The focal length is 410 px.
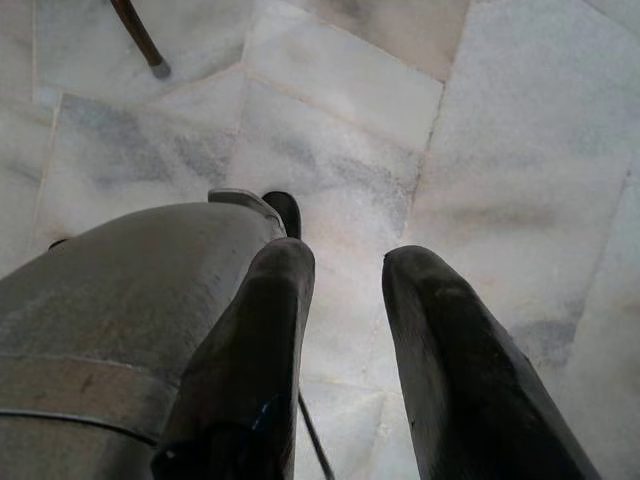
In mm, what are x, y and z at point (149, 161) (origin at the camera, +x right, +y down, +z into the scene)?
(-252, -112, 607)

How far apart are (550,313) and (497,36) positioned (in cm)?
43.9

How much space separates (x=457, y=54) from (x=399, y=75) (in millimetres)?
93

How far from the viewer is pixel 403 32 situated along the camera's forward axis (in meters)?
0.60

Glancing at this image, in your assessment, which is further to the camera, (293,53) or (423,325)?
(293,53)

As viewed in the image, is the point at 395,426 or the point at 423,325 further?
the point at 395,426

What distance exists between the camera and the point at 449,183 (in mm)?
621

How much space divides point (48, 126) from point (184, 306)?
637 millimetres

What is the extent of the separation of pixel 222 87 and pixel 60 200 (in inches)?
11.76

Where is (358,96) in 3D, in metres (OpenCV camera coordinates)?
(0.062, -0.209, 0.604)

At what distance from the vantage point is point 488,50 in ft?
1.98

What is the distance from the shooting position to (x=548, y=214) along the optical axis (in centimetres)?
63.0

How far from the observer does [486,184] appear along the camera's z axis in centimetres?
62.2

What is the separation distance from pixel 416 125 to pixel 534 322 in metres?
0.37

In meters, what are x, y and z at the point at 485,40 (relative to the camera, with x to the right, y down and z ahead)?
(0.252, -0.293, 0.601)

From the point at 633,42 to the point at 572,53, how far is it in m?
0.09

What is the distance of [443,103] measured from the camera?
0.61 meters

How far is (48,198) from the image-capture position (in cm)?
61.1

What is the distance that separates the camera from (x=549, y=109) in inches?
24.18

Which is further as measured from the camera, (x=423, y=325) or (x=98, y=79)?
(x=98, y=79)

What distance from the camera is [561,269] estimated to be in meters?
0.64
